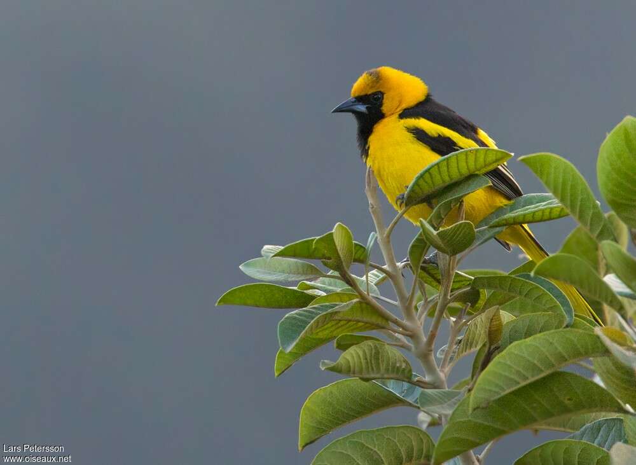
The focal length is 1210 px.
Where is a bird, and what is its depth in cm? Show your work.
Location: (423, 142)
Opposite edges: (354, 83), (600, 322)
Size in pixels = sqrt((600 - 354)^2 + (322 - 83)^2) = 343 px
Physical size ≈ 19.0 cm
Depth = focal length * physical size / size in pixels = 1210 * 19.0 / 343 = 67.0 cm
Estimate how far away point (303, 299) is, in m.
0.444
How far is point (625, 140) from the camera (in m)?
0.375
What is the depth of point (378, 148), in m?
0.668
